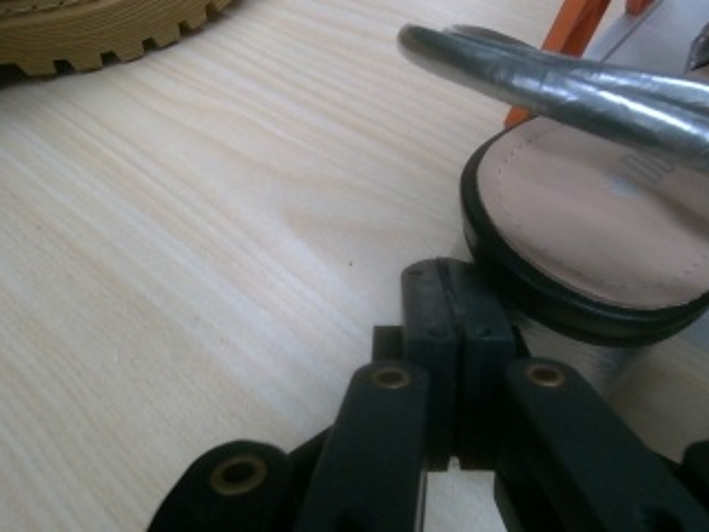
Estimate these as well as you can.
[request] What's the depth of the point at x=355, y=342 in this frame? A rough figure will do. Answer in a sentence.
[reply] The camera is separated from the point at x=355, y=342 by 147 millimeters.
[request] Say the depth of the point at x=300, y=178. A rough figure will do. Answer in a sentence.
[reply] Measured from the camera, the point at x=300, y=178 is 186 millimeters away.
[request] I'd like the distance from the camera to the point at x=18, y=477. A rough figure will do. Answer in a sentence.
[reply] The camera's distance to the point at x=18, y=477 comes out to 133 millimeters.
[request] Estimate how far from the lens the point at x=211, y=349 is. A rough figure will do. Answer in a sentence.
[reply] Seen from the camera, the point at x=211, y=349 lies at a depth of 149 millimeters.
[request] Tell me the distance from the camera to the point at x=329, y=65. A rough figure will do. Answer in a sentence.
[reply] The point at x=329, y=65 is at a depth of 225 millimeters.
